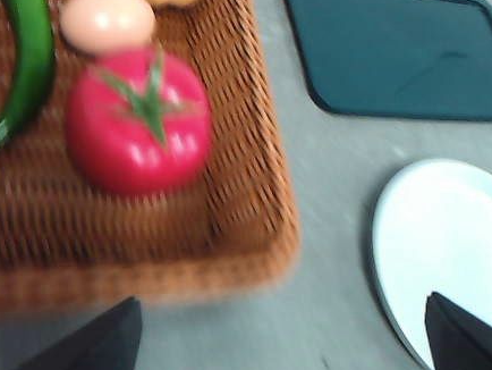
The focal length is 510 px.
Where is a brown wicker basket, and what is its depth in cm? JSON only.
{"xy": [18, 238], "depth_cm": 28.3}
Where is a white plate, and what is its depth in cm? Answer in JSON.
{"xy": [456, 235], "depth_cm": 41.7}
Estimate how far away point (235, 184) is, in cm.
32.1
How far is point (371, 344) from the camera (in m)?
0.347
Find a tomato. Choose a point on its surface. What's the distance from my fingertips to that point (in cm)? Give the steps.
Where the fingertips would meet: pixel (289, 309), depth ≈ 12.3 cm
Tomato: pixel (138, 140), depth ≈ 26.7 cm
Forward = object depth − fingertip depth = 26.7 − 12.3 = 14.4 cm
Right of the fingertips ≈ -7.7 cm
Down from the fingertips ≈ -5.3 cm
Distance = √(forward² + right² + down²) = √(14.4² + (-7.7)² + (-5.3)²) = 17.2 cm
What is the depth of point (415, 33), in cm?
52.0
